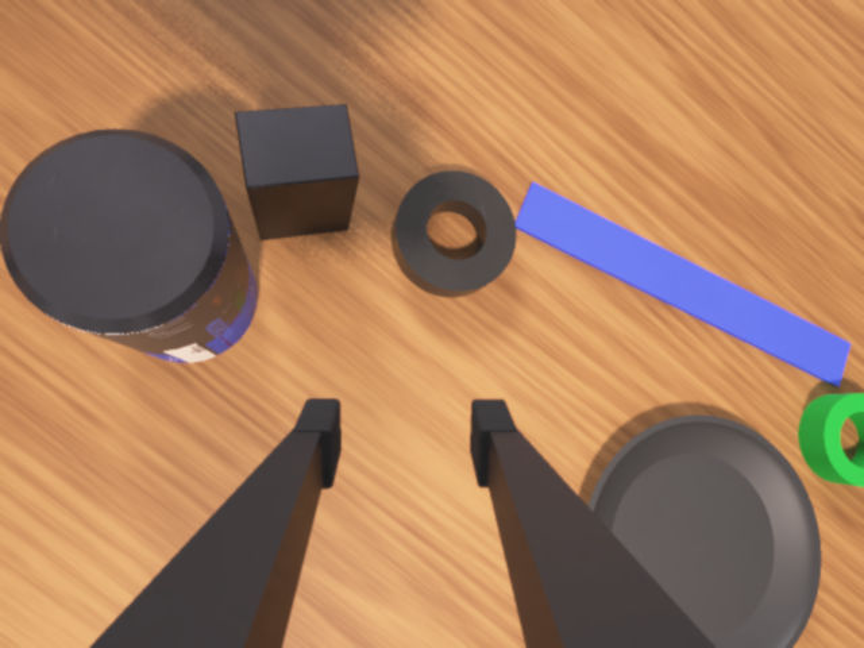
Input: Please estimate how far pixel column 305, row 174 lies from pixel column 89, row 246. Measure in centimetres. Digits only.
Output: 9
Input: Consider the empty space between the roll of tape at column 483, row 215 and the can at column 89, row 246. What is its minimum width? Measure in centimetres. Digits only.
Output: 7
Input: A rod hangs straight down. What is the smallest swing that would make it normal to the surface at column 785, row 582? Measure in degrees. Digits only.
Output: 24
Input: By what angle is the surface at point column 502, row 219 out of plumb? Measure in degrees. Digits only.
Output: 90
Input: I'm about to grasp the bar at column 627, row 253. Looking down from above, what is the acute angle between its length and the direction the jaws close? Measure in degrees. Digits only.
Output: 23
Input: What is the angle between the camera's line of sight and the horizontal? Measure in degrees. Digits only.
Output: 76
